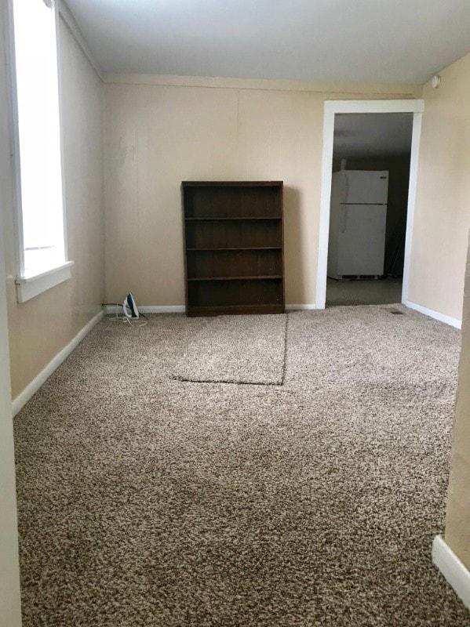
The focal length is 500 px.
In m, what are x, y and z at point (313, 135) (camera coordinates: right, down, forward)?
(0.76, -1.72, 4.78)

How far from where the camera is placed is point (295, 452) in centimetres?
179

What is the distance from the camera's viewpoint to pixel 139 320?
14.4 feet

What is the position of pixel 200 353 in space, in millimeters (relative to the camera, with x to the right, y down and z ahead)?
(-219, 257, 3148)

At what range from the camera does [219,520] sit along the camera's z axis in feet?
4.52

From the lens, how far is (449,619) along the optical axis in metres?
1.03

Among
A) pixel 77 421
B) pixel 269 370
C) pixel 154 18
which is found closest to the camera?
pixel 77 421

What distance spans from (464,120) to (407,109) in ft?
2.71

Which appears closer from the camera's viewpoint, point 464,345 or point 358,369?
point 464,345

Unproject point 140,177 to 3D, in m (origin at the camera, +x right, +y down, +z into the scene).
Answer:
(-0.89, -1.28, 4.66)

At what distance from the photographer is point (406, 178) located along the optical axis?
29.4 ft

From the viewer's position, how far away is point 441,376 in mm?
2705

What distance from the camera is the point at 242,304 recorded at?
4785mm

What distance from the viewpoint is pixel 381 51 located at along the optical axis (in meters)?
3.90

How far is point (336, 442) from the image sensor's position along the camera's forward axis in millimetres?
1884

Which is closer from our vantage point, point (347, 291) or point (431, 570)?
point (431, 570)

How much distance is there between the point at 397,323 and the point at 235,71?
2632mm

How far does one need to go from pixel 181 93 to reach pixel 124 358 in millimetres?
2771

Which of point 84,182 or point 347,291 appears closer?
point 84,182

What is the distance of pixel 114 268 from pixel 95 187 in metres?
0.85

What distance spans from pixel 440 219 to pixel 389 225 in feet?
16.3

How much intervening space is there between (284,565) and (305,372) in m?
1.60

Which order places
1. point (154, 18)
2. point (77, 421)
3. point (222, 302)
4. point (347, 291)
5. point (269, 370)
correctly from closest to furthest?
1. point (77, 421)
2. point (269, 370)
3. point (154, 18)
4. point (222, 302)
5. point (347, 291)
